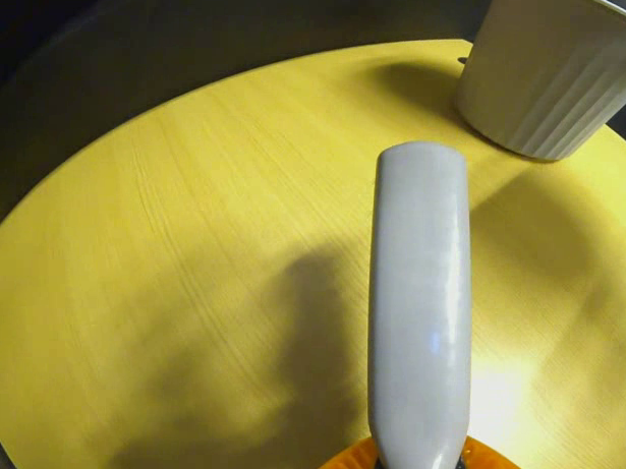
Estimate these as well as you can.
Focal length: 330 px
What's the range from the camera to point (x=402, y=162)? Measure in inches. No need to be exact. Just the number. 5
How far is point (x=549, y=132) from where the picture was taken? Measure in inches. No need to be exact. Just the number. 8
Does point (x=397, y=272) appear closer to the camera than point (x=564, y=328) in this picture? yes
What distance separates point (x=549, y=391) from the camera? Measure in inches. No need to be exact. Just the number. 5
